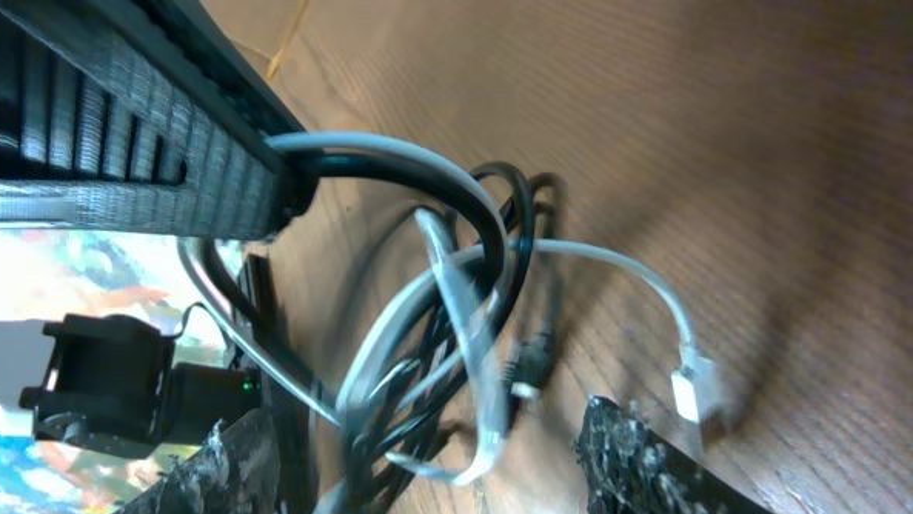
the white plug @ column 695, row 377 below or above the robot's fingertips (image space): Above.
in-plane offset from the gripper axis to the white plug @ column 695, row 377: Right 4 in, down 1 in.
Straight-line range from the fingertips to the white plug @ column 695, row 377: 4 in.
